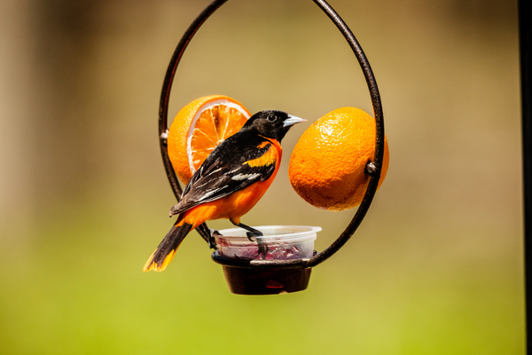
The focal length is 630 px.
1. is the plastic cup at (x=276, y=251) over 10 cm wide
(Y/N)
N
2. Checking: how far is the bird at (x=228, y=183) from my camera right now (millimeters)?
450 mm
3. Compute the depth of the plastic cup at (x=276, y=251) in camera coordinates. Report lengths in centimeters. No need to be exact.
47 cm
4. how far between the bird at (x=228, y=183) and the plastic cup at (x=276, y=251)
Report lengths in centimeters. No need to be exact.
7 cm
